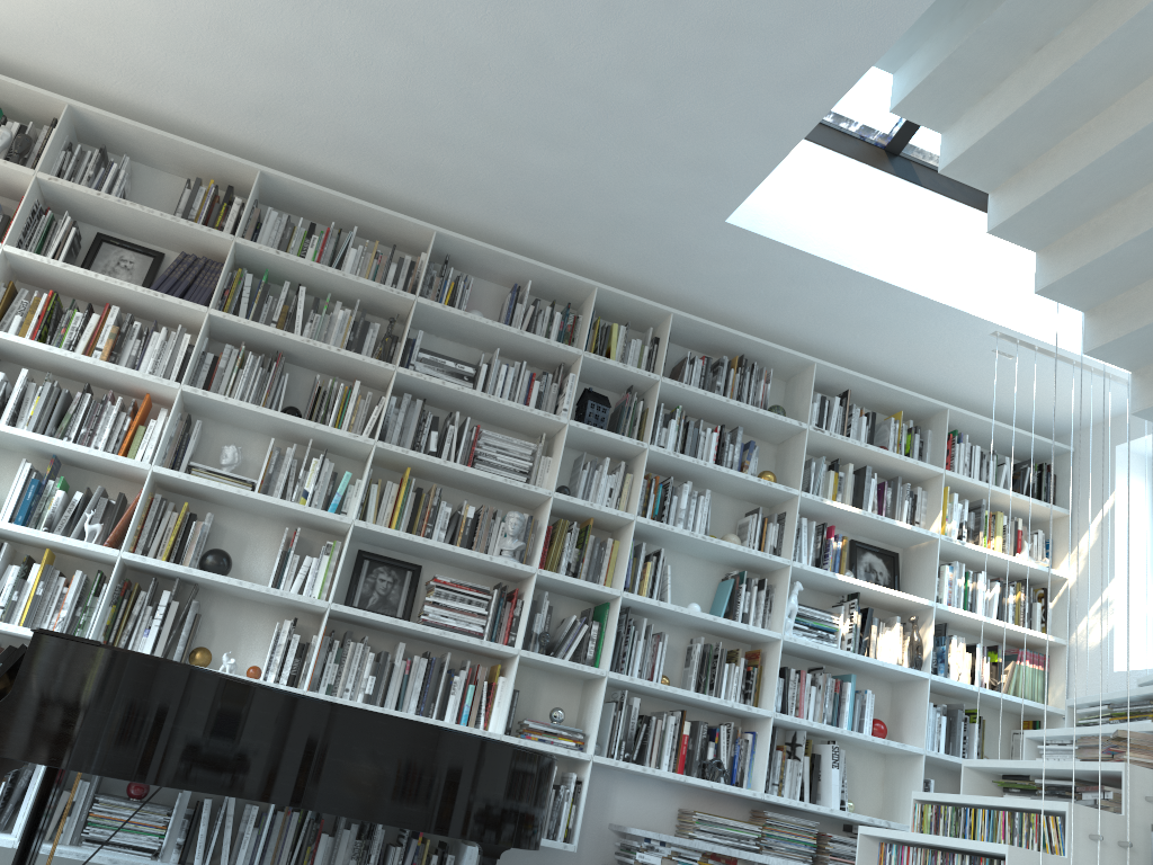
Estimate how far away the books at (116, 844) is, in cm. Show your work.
Endpoints: (84, 838), (159, 849)
Actual size ≈ 29.4 cm
Apparent size = √((159 - 84)² + (849 - 838)²) = 76 px
Focal length ≈ 1000 px
Distance from the camera = focal length · actual size / apparent size = 1000 · 29.4 / 76 = 386.8 cm
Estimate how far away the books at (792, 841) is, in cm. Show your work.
Endpoints: (761, 838), (816, 842)
Actual size ≈ 26.4 cm
Apparent size = √((816 - 761)² + (842 - 838)²) = 55 px
Distance from the camera = focal length · actual size / apparent size = 1000 · 26.4 / 55 = 480.0 cm
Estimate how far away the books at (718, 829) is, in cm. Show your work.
Endpoints: (676, 828), (761, 829)
Actual size ≈ 39.2 cm
Apparent size = √((761 - 676)² + (829 - 828)²) = 85 px
Distance from the camera = focal length · actual size / apparent size = 1000 · 39.2 / 85 = 461.2 cm
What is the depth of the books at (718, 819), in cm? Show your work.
Endpoints: (677, 814), (749, 824)
Actual size ≈ 33.9 cm
Apparent size = √((749 - 677)² + (824 - 814)²) = 73 px
Distance from the camera = focal length · actual size / apparent size = 1000 · 33.9 / 73 = 464.4 cm
